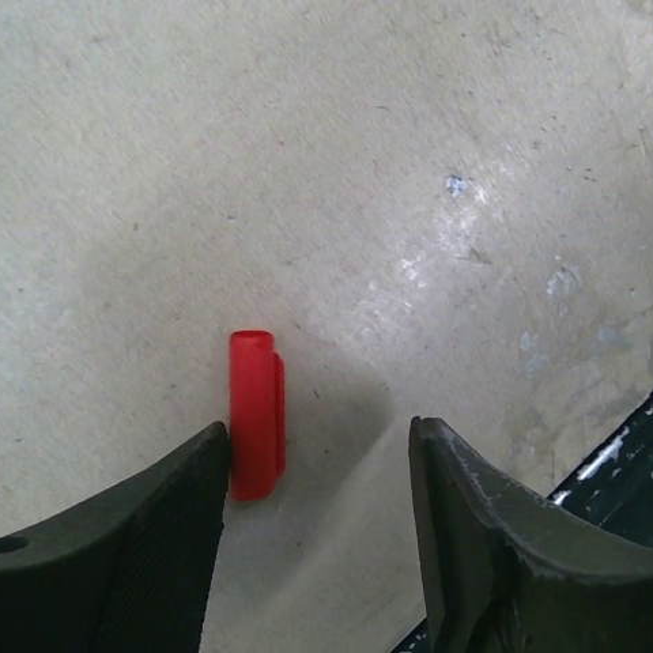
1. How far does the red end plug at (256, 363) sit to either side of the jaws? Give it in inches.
0.7 left
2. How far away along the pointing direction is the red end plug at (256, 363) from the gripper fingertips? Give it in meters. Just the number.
0.007
